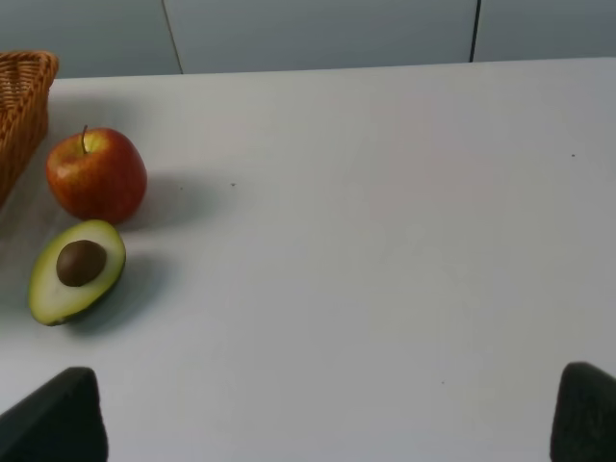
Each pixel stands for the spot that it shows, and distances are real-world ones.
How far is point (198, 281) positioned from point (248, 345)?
0.077 m

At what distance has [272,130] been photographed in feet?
1.967

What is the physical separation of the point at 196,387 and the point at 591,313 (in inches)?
11.33

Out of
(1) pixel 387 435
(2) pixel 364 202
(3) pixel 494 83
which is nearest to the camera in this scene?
(1) pixel 387 435

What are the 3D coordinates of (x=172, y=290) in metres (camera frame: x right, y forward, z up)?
(-0.108, 0.470, -0.045)

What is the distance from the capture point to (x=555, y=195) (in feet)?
1.659

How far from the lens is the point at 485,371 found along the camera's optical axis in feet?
1.308

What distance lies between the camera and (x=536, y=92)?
60.5 cm

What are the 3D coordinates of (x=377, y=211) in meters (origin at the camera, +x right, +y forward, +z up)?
(0.063, 0.510, 0.021)

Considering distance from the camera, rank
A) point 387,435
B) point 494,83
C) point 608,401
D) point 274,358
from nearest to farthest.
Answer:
point 608,401 → point 387,435 → point 274,358 → point 494,83

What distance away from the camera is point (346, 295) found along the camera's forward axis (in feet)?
1.481

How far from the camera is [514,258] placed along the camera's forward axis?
463mm

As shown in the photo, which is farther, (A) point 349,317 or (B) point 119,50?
(B) point 119,50

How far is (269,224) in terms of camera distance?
510mm

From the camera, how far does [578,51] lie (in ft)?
2.534

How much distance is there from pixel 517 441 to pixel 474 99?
36.4cm

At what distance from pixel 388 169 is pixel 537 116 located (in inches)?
6.49

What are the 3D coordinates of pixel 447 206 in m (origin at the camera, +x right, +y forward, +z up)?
(0.123, 0.508, 0.025)

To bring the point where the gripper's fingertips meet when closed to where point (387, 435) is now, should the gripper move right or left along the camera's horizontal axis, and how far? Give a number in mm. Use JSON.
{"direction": "right", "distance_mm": 47}

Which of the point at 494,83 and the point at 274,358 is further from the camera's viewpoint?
the point at 494,83

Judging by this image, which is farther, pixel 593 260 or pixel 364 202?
pixel 364 202

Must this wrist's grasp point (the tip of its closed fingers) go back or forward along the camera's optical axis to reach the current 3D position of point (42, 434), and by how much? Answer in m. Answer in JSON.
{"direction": "back", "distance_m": 0.024}

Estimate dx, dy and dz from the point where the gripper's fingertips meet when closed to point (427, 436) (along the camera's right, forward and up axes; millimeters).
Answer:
(73, 252, -97)

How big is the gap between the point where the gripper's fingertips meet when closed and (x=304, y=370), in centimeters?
29.8

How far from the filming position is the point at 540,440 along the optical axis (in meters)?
0.363

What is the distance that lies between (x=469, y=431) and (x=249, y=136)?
35.8cm

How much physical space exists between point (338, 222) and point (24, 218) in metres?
0.289
